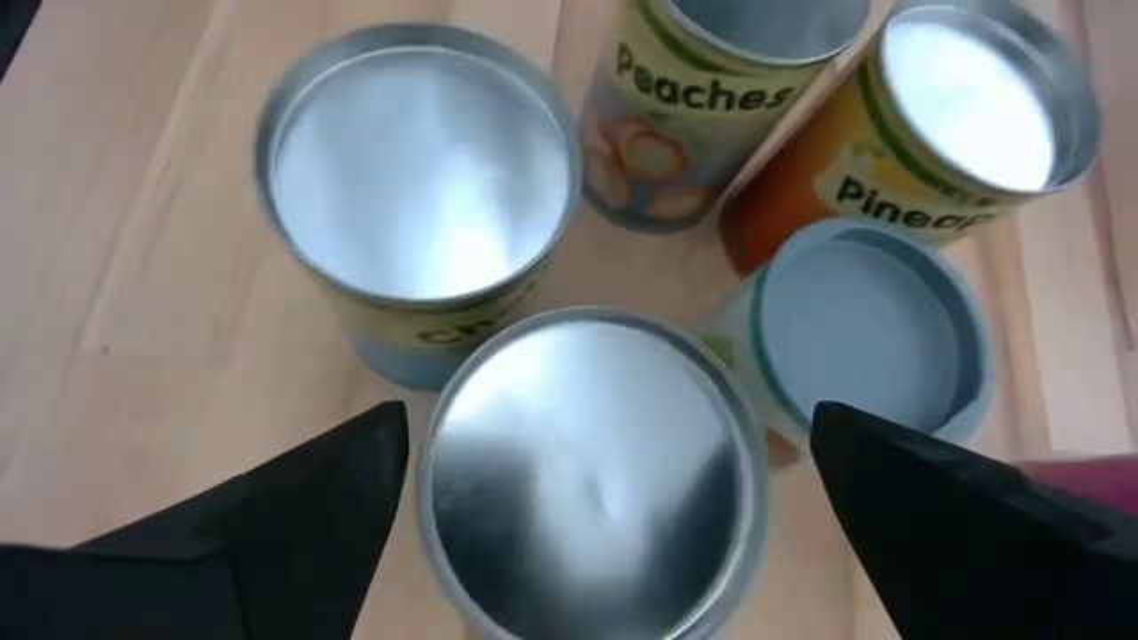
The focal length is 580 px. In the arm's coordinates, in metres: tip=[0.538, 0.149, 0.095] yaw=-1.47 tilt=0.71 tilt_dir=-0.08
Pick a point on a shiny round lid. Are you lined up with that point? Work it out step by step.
Shiny round lid: pixel (989, 86)
Where the gripper would land, going straight down: (618, 423)
Error right in the image ≈ 0.106 m
Error up in the image ≈ 0.095 m
Image right, in the arm's axes = (cos(yaw), sin(yaw)) = (cos(-1.47), sin(-1.47)) = (0.101, -0.995)
Image up, in the arm's axes = (-sin(yaw), cos(yaw)) = (0.995, 0.101)
Move = error right × image right + error up × image up = 0.106 × (0.101, -0.995) + 0.095 × (0.995, 0.101) = (0.105, -0.096) m
Goal = tip + move = (0.538, 0.149) + (0.105, -0.096) = (0.643, 0.053) m
Distance to move = √(0.105² + (-0.096)²) = 0.142 m
Lined up (within 0.02 m)? 0.142 ≥ 0.02, so no
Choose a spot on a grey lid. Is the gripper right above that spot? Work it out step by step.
Grey lid: pixel (594, 461)
Where the gripper would land, going straight down: (618, 423)
Error right in the image ≈ -0.004 m
Error up in the image ≈ -0.008 m
Image right, in the arm's axes = (cos(yaw), sin(yaw)) = (cos(-1.47), sin(-1.47)) = (0.101, -0.995)
Image up, in the arm's axes = (-sin(yaw), cos(yaw)) = (0.995, 0.101)
Move = error right × image right + error up × image up = -0.004 × (0.101, -0.995) + (-0.008) × (0.995, 0.101) = (-0.008, 0.003) m
Goal = tip + move = (0.538, 0.149) + (-0.008, 0.003) = (0.530, 0.152) m
Distance to move = √((-0.008)² + 0.003²) = 0.009 m
Lined up (within 0.02 m)? 0.009 < 0.02, so yes
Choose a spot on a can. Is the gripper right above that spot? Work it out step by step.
Can: pixel (950, 134)
Where the gripper would land, going straight down: (618, 423)
Error right in the image ≈ 0.090 m
Error up in the image ≈ 0.077 m
Image right, in the arm's axes = (cos(yaw), sin(yaw)) = (cos(-1.47), sin(-1.47)) = (0.101, -0.995)
Image up, in the arm's axes = (-sin(yaw), cos(yaw)) = (0.995, 0.101)
Move = error right × image right + error up × image up = 0.090 × (0.101, -0.995) + 0.077 × (0.995, 0.101) = (0.086, -0.082) m
Goal = tip + move = (0.538, 0.149) + (0.086, -0.082) = (0.624, 0.067) m
Distance to move = √(0.086² + (-0.082)²) = 0.119 m
Lined up (within 0.02 m)? 0.119 ≥ 0.02, so no
